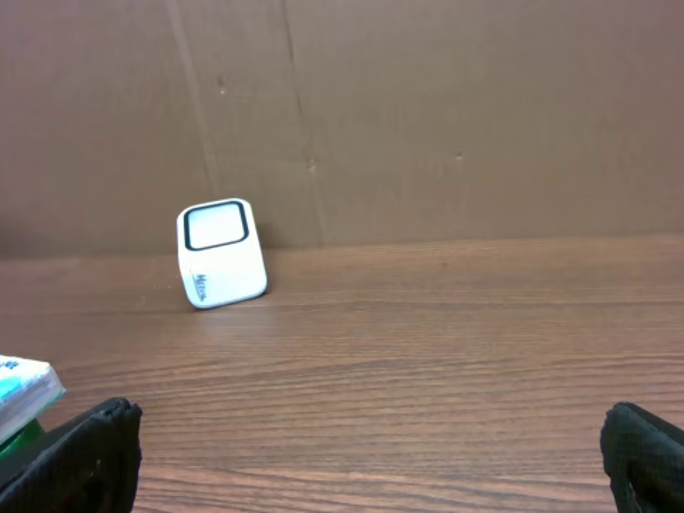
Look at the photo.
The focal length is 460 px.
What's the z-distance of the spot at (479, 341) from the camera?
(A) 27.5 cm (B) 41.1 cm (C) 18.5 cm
B

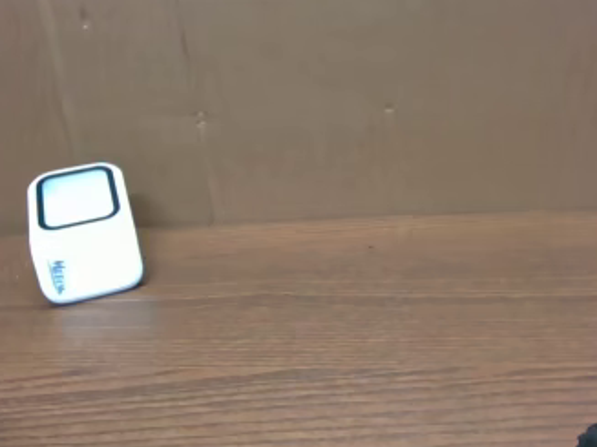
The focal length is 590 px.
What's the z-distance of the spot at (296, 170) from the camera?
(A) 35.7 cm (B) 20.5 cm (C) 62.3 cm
C

